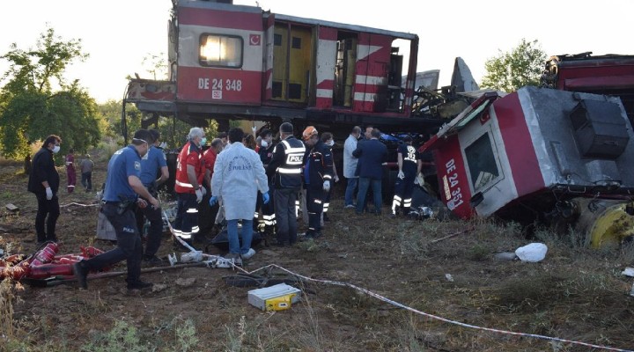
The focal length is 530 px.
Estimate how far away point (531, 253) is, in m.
6.49
